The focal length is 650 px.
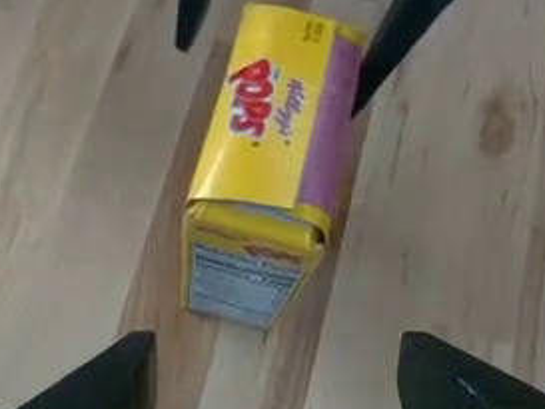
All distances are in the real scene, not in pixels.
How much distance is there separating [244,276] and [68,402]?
13.5 centimetres

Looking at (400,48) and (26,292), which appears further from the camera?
(26,292)

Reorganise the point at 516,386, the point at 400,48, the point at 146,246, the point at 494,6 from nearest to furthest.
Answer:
the point at 516,386, the point at 400,48, the point at 146,246, the point at 494,6

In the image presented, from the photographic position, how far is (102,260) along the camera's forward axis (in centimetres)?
28.9

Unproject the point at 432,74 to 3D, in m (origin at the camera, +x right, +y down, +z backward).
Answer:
(0.083, -0.067, -0.351)

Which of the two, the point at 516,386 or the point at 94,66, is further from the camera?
the point at 94,66

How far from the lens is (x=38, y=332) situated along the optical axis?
273 mm

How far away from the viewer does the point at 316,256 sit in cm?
18.1

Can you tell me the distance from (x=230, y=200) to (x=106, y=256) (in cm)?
13.6

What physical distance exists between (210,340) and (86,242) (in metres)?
0.072

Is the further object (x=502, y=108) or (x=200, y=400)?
(x=502, y=108)

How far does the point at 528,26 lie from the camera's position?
0.371 metres

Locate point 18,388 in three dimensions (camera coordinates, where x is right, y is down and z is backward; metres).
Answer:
(-0.108, 0.078, -0.263)

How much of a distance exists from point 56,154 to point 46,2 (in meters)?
0.088

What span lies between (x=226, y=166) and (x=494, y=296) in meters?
0.185

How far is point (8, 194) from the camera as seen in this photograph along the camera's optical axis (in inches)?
11.58

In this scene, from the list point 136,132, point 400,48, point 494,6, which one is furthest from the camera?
point 494,6

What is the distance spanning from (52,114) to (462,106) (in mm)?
207

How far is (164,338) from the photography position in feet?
0.917

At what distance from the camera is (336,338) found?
11.43 inches

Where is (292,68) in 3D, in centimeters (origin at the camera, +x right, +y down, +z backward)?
(0.5, -3.8, -18.7)

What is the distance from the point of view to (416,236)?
314 mm

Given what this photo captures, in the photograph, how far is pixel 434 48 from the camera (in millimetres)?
357
